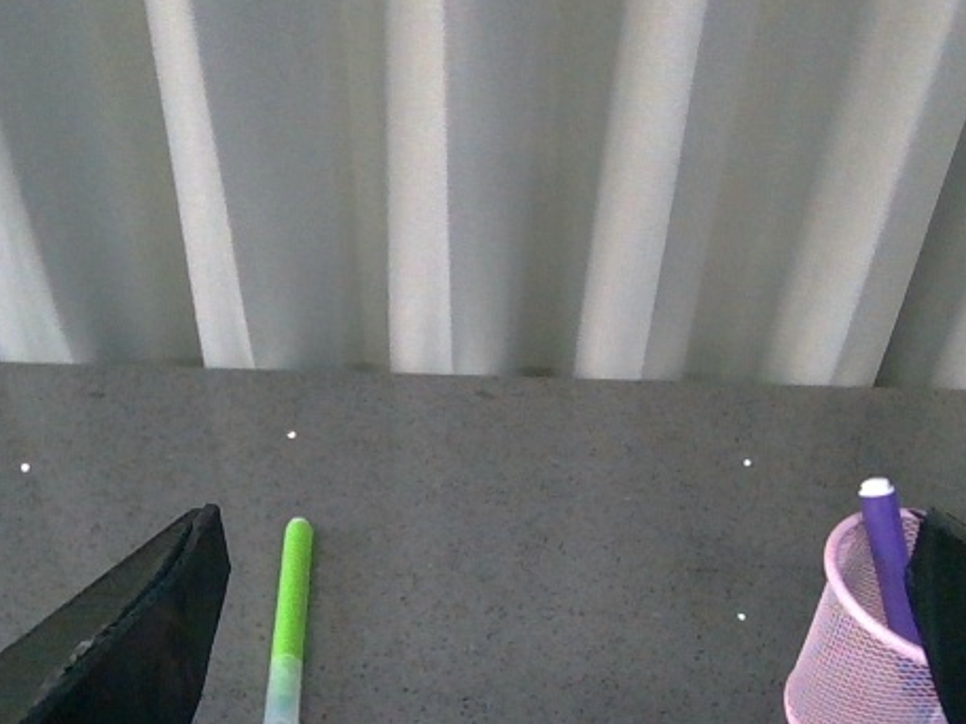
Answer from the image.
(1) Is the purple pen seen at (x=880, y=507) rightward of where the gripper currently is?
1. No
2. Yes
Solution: 2
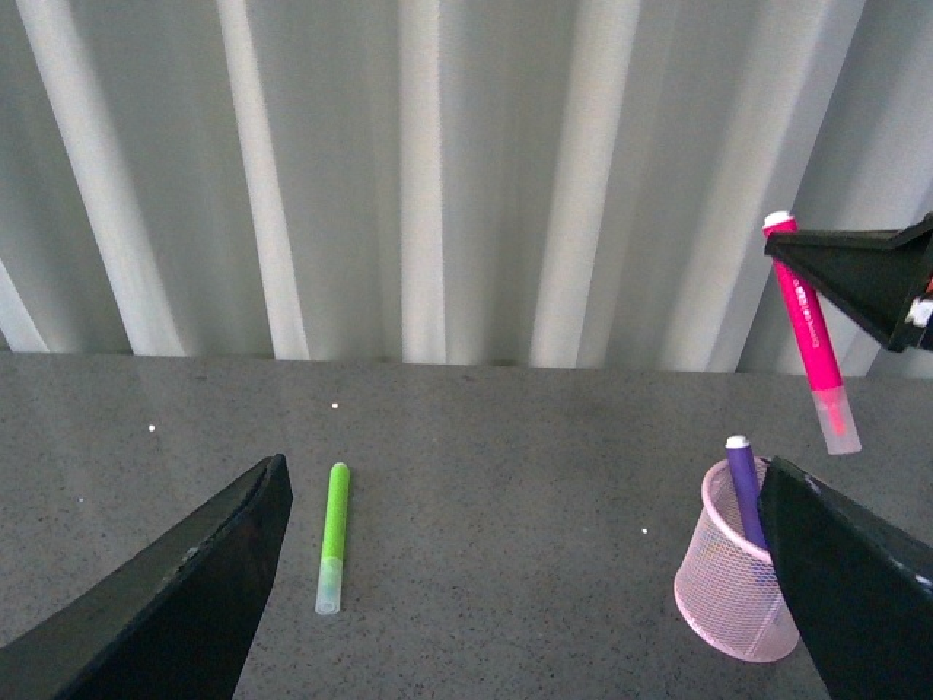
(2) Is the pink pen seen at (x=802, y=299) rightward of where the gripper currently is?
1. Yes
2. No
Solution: 1
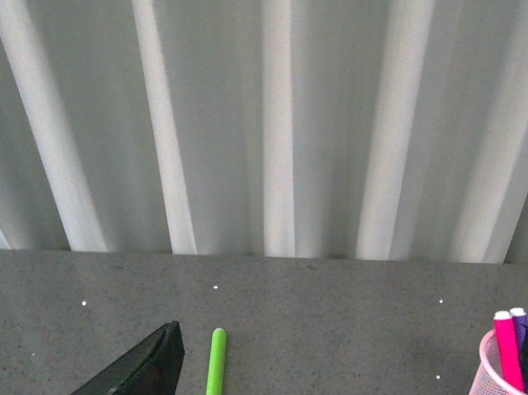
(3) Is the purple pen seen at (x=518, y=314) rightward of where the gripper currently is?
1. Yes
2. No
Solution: 1
